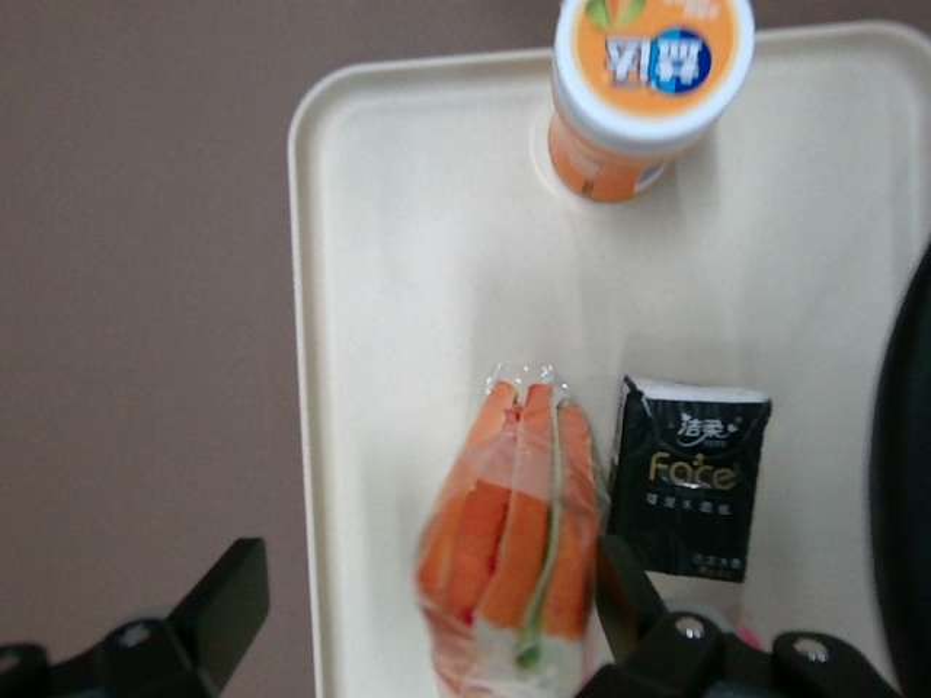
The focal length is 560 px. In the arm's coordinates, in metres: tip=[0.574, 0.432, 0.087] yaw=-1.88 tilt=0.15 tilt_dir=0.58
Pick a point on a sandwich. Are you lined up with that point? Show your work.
Sandwich: at (512, 547)
Where the gripper would land: (436, 542)
Offset right in the image ≈ 0.022 m
Offset up in the image ≈ 0.002 m
Image right, in the arm's axes = (cos(yaw), sin(yaw)) = (cos(-1.88), sin(-1.88)) = (-0.304, -0.953)
Image up, in the arm's axes = (-sin(yaw), cos(yaw)) = (0.953, -0.304)
Move = offset right · image right + offset up · image up = 0.022 · (-0.304, -0.953) + 0.002 · (0.953, -0.304) = (-0.005, -0.022) m
Goal = tip + move = (0.574, 0.432) + (-0.005, -0.022) = (0.569, 0.410) m
Distance to move = √((-0.005)² + (-0.022)²) = 0.023 m
Lined up (within 0.02 m)? 0.023 ≥ 0.02, so no
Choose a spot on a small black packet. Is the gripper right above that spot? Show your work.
Small black packet: at (687, 476)
Where the gripper would land: (436, 542)
Offset right in the image ≈ 0.083 m
Offset up in the image ≈ 0.003 m
Image right, in the arm's axes = (cos(yaw), sin(yaw)) = (cos(-1.88), sin(-1.88)) = (-0.304, -0.953)
Image up, in the arm's axes = (-sin(yaw), cos(yaw)) = (0.953, -0.304)
Move = offset right · image right + offset up · image up = 0.083 · (-0.304, -0.953) + 0.003 · (0.953, -0.304) = (-0.022, -0.080) m
Goal = tip + move = (0.574, 0.432) + (-0.022, -0.080) = (0.552, 0.352) m
Distance to move = √((-0.022)² + (-0.080)²) = 0.083 m
Lined up (within 0.02 m)? 0.083 ≥ 0.02, so no
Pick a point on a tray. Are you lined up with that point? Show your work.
Tray: at (393, 293)
Where the gripper would land: (436, 542)
Offset right in the image ≈ -0.034 m
Offset up in the image ≈ 0.075 m
Image right, in the arm's axes = (cos(yaw), sin(yaw)) = (cos(-1.88), sin(-1.88)) = (-0.304, -0.953)
Image up, in the arm's axes = (-sin(yaw), cos(yaw)) = (0.953, -0.304)
Move = offset right · image right + offset up · image up = -0.034 · (-0.304, -0.953) + 0.075 · (0.953, -0.304) = (0.082, 0.010) m
Goal = tip + move = (0.574, 0.432) + (0.082, 0.010) = (0.656, 0.442) m
Distance to move = √(0.082² + 0.010²) = 0.083 m
Lined up (within 0.02 m)? 0.083 ≥ 0.02, so no
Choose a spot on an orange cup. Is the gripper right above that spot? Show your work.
Orange cup: at (636, 86)
Where the gripper would land: (436, 542)
Offset right in the image ≈ 0.057 m
Offset up in the image ≈ 0.125 m
Image right, in the arm's axes = (cos(yaw), sin(yaw)) = (cos(-1.88), sin(-1.88)) = (-0.304, -0.953)
Image up, in the arm's axes = (-sin(yaw), cos(yaw)) = (0.953, -0.304)
Move = offset right · image right + offset up · image up = 0.057 · (-0.304, -0.953) + 0.125 · (0.953, -0.304) = (0.102, -0.092) m
Goal = tip + move = (0.574, 0.432) + (0.102, -0.092) = (0.676, 0.340) m
Distance to move = √(0.102² + (-0.092)²) = 0.137 m
Lined up (within 0.02 m)? 0.137 ≥ 0.02, so no
